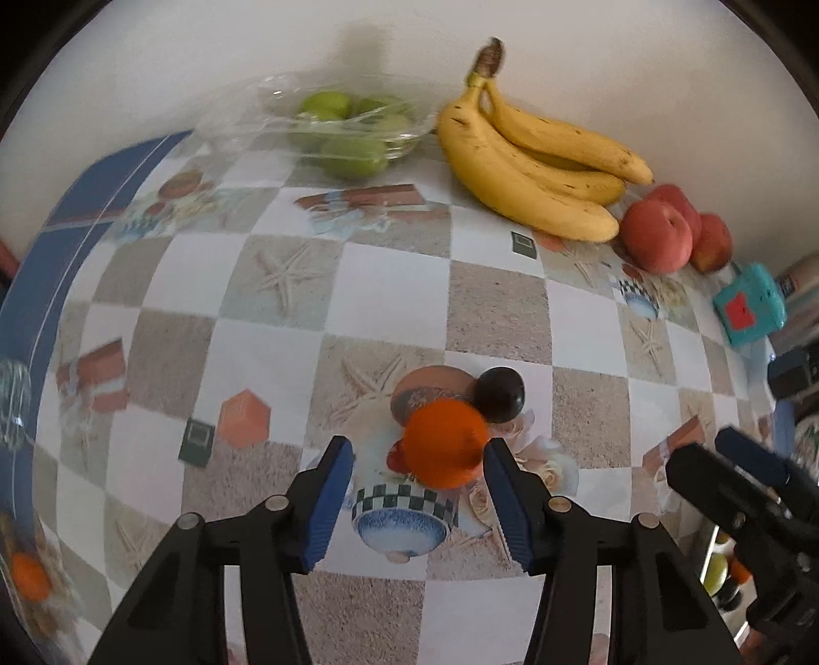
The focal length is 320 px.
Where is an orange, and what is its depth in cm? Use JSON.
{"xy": [445, 439], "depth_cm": 12.5}
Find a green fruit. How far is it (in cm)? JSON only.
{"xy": [351, 158], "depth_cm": 18.6}
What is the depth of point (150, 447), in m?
0.127
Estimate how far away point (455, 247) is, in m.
0.198
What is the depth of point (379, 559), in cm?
13.0
